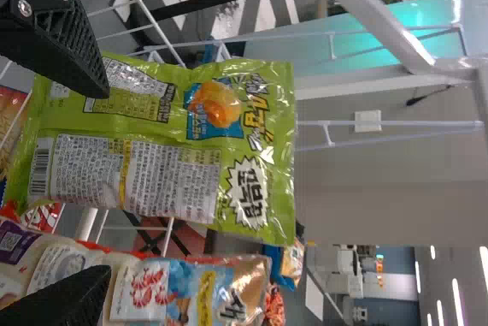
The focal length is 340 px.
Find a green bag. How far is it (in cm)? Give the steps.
Location: (185, 144)
Endpoints: (26, 120), (292, 155)
Size in the image = sqrt((292 - 26)**2 + (155 - 120)**2) = 268 px
Actual size ~ 22.1 cm
Distance from the camera = focal length * actual size / size in the image = 340 * 22.1 / 268 = 28.0 cm
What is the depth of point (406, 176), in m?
1.43
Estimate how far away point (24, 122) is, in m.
0.29
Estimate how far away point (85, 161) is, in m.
0.26
